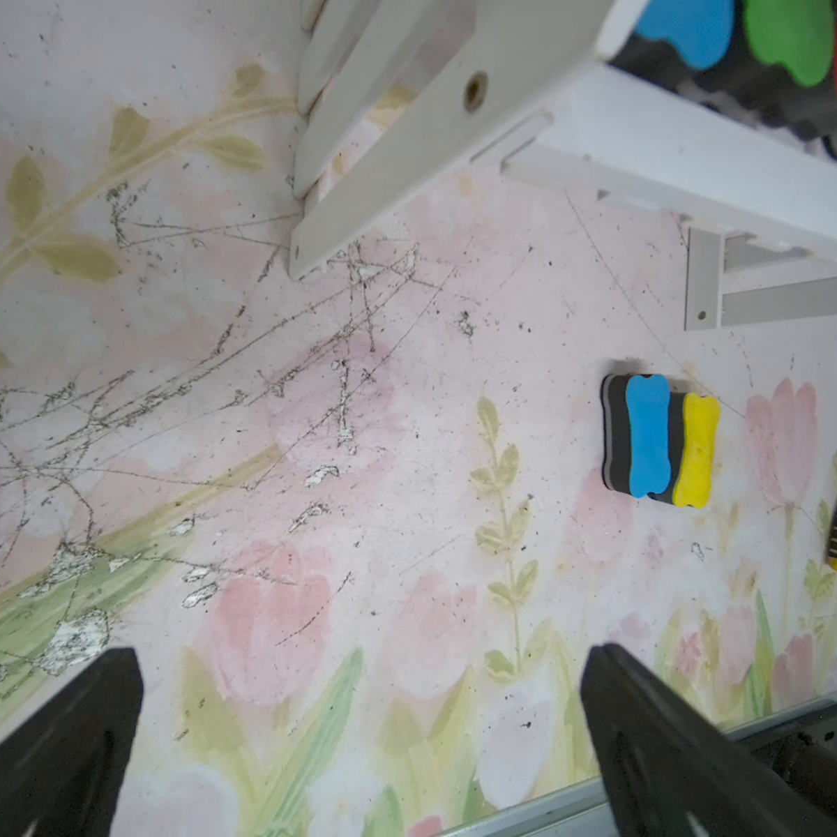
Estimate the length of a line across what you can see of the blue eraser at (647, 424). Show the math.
Physical size ≈ 6.9 cm
Opposite edges: (647, 376), (649, 492)
Size in the image = √((649 - 647)² + (492 - 376)²) = 116 px
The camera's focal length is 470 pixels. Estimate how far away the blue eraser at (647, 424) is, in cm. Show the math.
Depth = focal length × physical size / size in the image = 470 × 6.9 / 116 = 28.0 cm
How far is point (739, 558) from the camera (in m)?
0.367
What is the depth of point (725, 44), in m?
0.105
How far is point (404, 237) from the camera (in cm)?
24.4
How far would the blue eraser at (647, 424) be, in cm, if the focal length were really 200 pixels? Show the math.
Depth = focal length × physical size / size in the image = 200 × 6.9 / 116 = 11.9 cm
